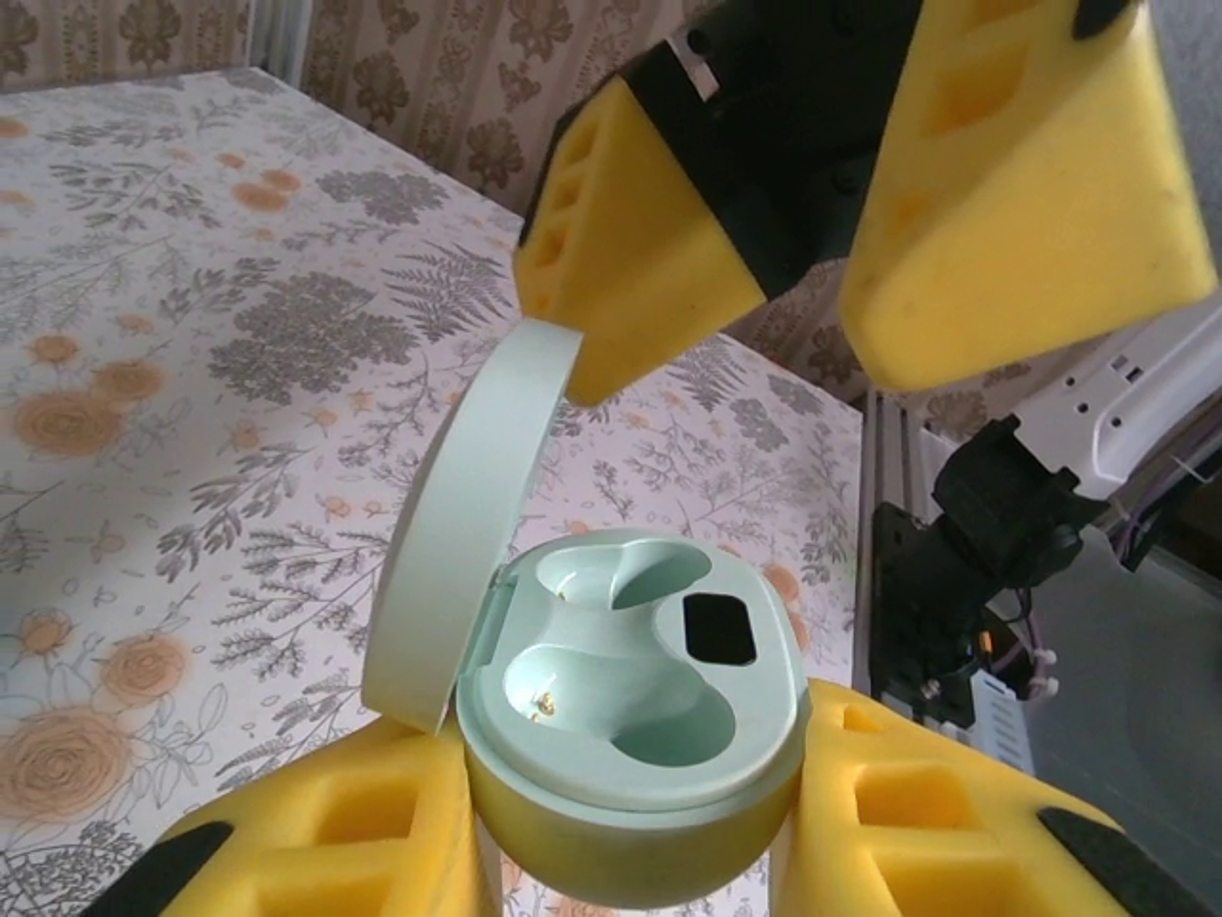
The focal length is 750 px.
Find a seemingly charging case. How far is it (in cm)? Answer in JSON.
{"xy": [621, 663], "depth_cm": 8.5}
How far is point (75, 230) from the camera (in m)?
0.456
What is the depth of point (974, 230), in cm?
7.7
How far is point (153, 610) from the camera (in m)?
0.307
